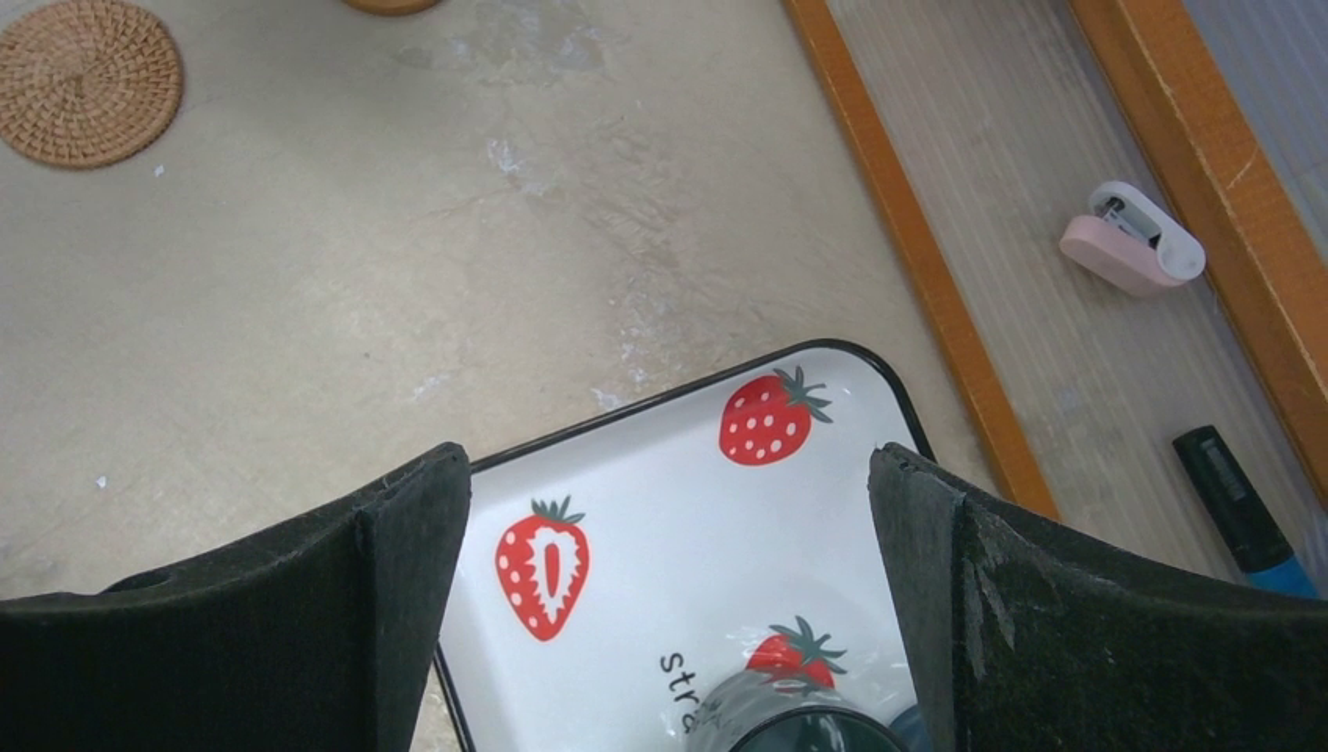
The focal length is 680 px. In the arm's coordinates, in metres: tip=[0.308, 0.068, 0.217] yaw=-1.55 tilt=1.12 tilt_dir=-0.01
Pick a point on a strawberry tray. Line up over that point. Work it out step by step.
Strawberry tray: at (671, 564)
Going straight down, the gripper lands at: (648, 503)
Error right in the picture ≈ 0.011 m
Error up in the picture ≈ -0.030 m
Picture right, in the arm's axes = (cos(yaw), sin(yaw)) = (cos(-1.55), sin(-1.55)) = (0.021, -1.000)
Picture up, in the arm's axes = (-sin(yaw), cos(yaw)) = (1.000, 0.021)
Move = error right × picture right + error up × picture up = 0.011 × (0.021, -1.000) + (-0.030) × (1.000, 0.021) = (-0.030, -0.012) m
Goal = tip + move = (0.308, 0.068) + (-0.030, -0.012) = (0.278, 0.056) m
Length of the move = √((-0.030)² + (-0.012)²) = 0.032 m
Lined up already (within 0.02 m)? 0.032 ≥ 0.02, so no
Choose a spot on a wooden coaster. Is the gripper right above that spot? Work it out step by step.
Wooden coaster: at (90, 58)
Going straight down, the gripper lands at: (648, 503)
Error right in the picture ≈ -0.303 m
Error up in the picture ≈ 0.234 m
Picture right, in the arm's axes = (cos(yaw), sin(yaw)) = (cos(-1.55), sin(-1.55)) = (0.021, -1.000)
Picture up, in the arm's axes = (-sin(yaw), cos(yaw)) = (1.000, 0.021)
Move = error right × picture right + error up × picture up = -0.303 × (0.021, -1.000) + 0.234 × (1.000, 0.021) = (0.228, 0.308) m
Goal = tip + move = (0.308, 0.068) + (0.228, 0.308) = (0.536, 0.376) m
Length of the move = √(0.228² + 0.308²) = 0.383 m
Lined up (within 0.02 m)? 0.383 ≥ 0.02, so no
